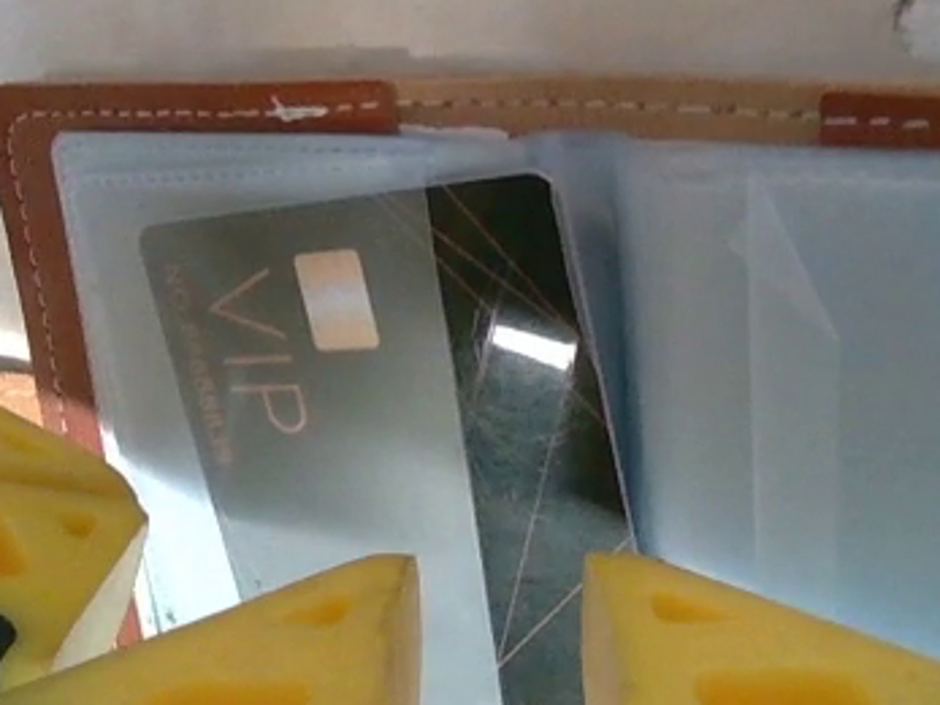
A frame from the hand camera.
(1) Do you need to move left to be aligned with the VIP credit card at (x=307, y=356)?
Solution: yes
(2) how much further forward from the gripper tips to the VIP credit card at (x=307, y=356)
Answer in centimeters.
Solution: about 3.2 cm
